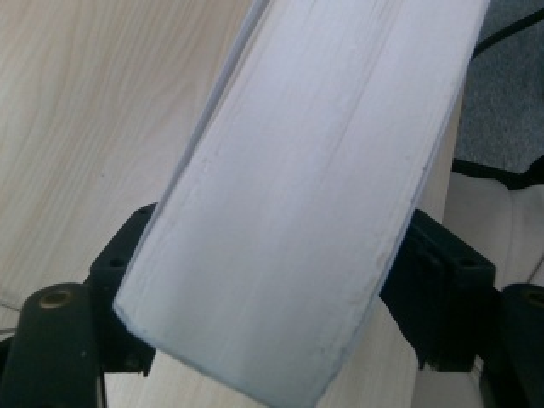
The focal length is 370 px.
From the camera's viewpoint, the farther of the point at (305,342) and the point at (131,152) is the point at (131,152).
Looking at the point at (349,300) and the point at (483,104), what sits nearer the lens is the point at (349,300).
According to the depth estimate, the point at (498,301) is 7.8 cm from the camera.
